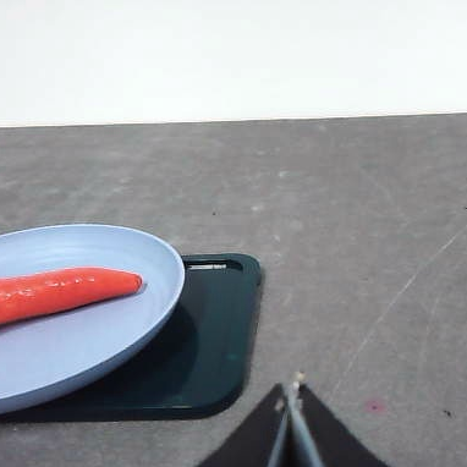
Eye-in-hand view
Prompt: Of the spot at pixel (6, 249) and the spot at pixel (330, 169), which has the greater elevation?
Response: spot at pixel (6, 249)

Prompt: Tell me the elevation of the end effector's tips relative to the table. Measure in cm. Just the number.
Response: 12.1

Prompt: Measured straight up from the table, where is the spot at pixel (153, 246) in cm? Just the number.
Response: 2.9

